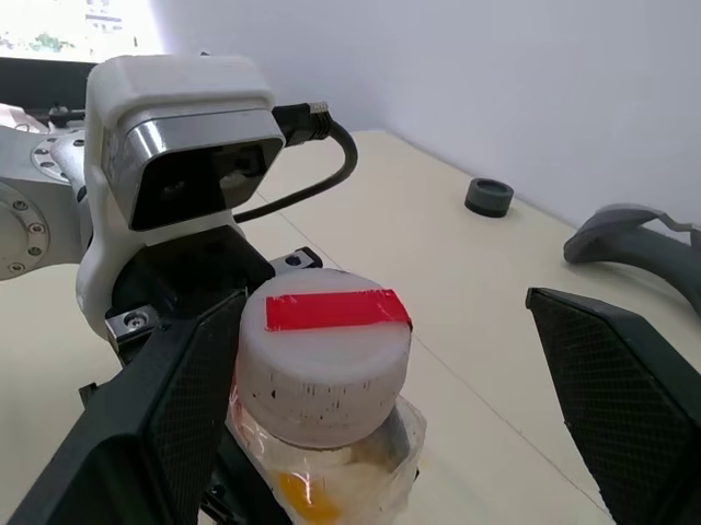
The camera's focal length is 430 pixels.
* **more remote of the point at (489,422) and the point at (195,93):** The point at (489,422)
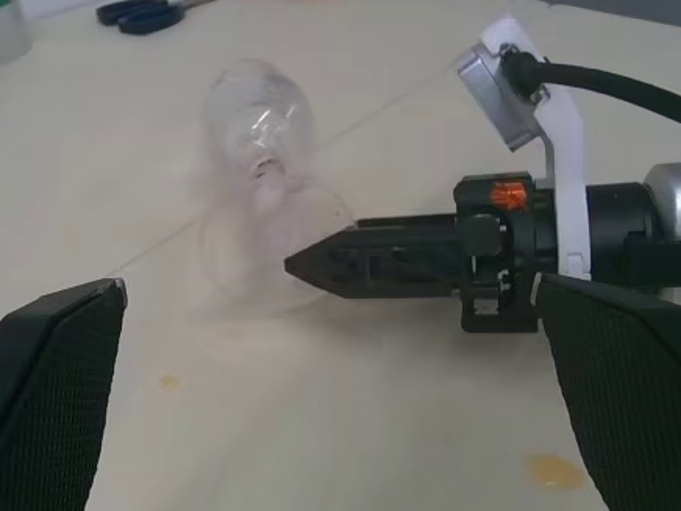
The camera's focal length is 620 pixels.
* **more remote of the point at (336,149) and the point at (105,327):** The point at (336,149)
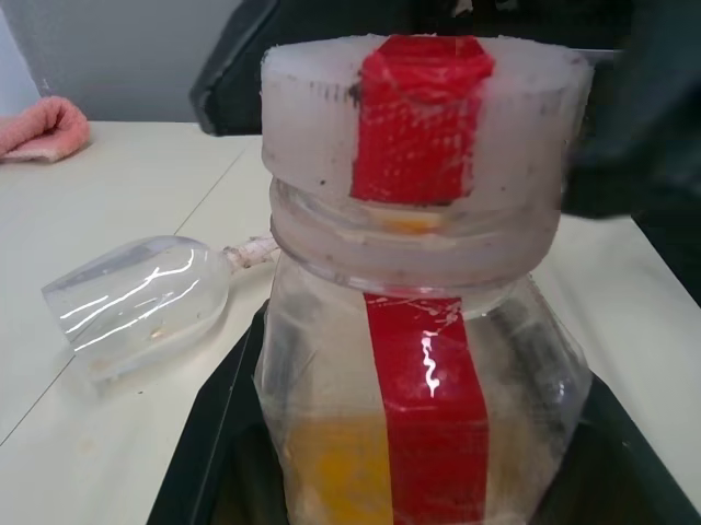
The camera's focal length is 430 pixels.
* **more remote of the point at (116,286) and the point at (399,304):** The point at (116,286)
